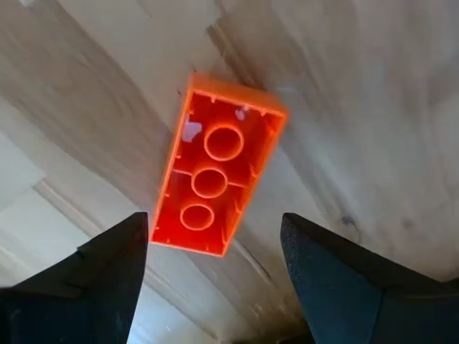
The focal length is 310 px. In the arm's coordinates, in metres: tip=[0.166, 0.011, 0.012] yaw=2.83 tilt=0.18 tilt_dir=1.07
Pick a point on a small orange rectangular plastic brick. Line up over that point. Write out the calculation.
Small orange rectangular plastic brick: at (215, 166)
Spot straight below the gripper: (218, 204)
Error right in the picture: about -0.002 m
Error up in the picture: about 0.019 m
Picture right, in the arm's axes = (cos(yaw), sin(yaw)) = (cos(2.83), sin(2.83)) = (-0.952, 0.307)
Picture up, in the arm's axes = (-sin(yaw), cos(yaw)) = (-0.307, -0.952)
Move = error right * picture right + error up * picture up = -0.002 * (-0.952, 0.307) + 0.019 * (-0.307, -0.952) = (-0.004, -0.019) m
Goal = tip + move = (0.166, 0.011) + (-0.004, -0.019) = (0.162, -0.008) m
Distance to move = sqrt((-0.004)^2 + (-0.019)^2) = 0.019 m
Already lined up (within 0.02 m)? 0.019 < 0.02, so yes
